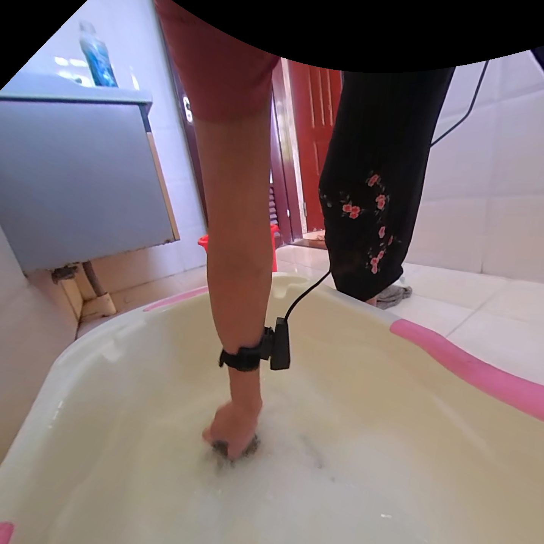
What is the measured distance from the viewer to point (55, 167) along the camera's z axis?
764 millimetres

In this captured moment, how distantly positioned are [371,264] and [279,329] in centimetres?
21.0

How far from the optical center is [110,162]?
1.11 metres

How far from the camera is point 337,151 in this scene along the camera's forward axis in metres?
0.39

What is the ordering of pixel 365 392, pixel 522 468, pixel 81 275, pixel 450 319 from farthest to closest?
1. pixel 81 275
2. pixel 450 319
3. pixel 365 392
4. pixel 522 468

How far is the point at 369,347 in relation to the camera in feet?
1.58

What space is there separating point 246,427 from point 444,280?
0.80m

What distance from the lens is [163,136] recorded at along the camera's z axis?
144.8 cm

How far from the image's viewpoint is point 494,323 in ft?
2.29

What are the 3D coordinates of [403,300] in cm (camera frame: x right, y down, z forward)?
(46.5, 10.0, 88.9)

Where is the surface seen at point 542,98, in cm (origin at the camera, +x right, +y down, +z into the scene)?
(72.3, -46.5, 67.3)

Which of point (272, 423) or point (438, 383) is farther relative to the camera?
point (272, 423)

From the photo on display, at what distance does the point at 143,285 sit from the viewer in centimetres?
138.3

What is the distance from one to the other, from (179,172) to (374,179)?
58.05 inches

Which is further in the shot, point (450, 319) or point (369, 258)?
point (450, 319)

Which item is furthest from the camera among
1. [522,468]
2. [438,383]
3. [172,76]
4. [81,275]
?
[172,76]

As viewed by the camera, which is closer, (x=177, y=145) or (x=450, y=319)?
(x=450, y=319)

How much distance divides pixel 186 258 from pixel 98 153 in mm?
739

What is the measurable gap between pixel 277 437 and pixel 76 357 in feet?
1.22

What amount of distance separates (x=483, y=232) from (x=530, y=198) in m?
0.15

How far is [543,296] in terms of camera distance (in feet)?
2.13

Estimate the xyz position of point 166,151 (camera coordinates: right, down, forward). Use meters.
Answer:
(-0.614, -0.702, 1.465)

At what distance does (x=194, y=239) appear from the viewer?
66.94 inches
